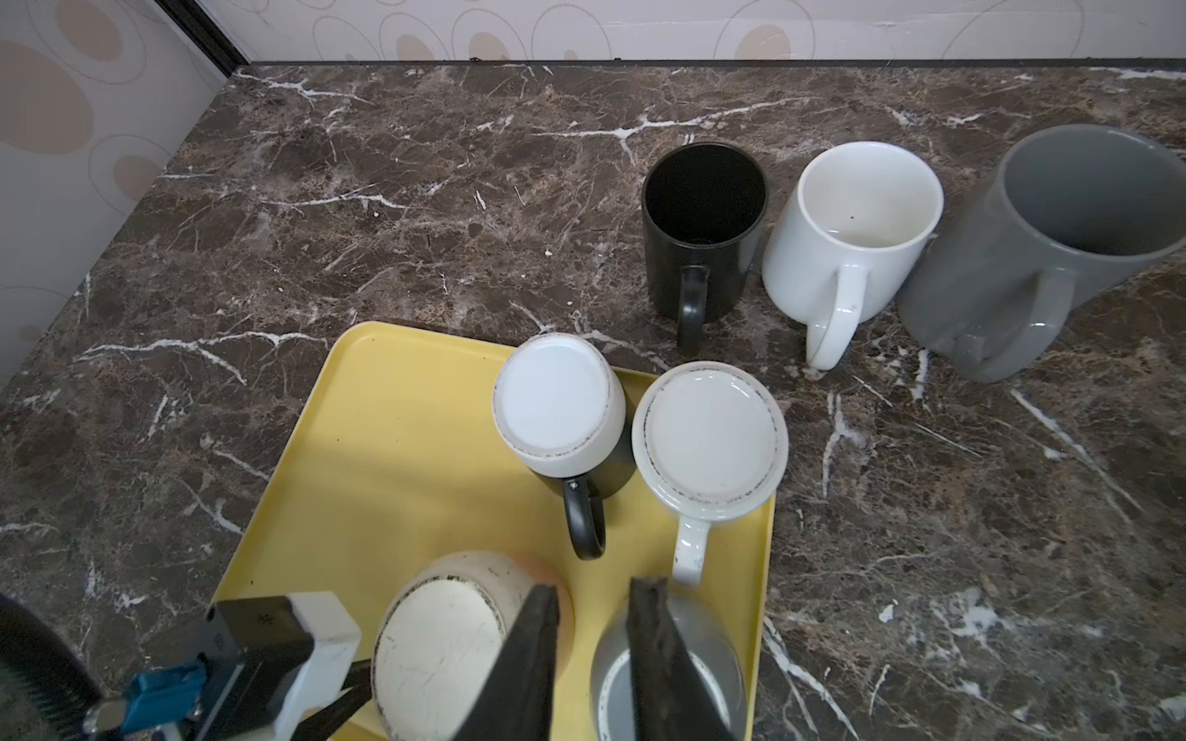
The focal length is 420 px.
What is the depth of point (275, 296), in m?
0.429
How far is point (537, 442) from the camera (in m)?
0.216
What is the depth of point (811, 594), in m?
0.259
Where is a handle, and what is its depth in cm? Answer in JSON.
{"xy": [829, 335], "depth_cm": 25.8}
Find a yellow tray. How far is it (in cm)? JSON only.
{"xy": [401, 485], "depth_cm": 32.8}
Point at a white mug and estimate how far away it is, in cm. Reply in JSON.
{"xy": [854, 227], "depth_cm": 32.7}
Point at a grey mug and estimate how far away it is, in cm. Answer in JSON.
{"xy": [1072, 217], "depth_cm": 24.1}
